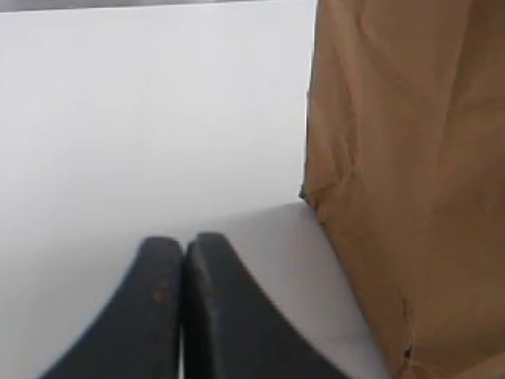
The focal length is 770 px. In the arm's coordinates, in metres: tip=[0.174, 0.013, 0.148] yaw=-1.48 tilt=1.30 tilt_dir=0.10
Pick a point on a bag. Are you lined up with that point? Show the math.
Bag: at (493, 74)
Going straight down, the gripper lands: below the image
Offset right in the image ≈ 0.097 m
Offset up in the image ≈ 0.126 m
Image right, in the arm's axes = (cos(yaw), sin(yaw)) = (cos(-1.48), sin(-1.48)) = (0.091, -0.996)
Image up, in the arm's axes = (-sin(yaw), cos(yaw)) = (0.996, 0.091)
Move = offset right × image right + offset up × image up = 0.097 × (0.091, -0.996) + 0.126 × (0.996, 0.091) = (0.134, -0.085) m
Goal = tip + move = (0.174, 0.013) + (0.134, -0.085) = (0.308, -0.072) m
Length of the move = √(0.134² + (-0.085)²) = 0.159 m
Lined up (within 0.02 m)? 0.159 ≥ 0.02, so no
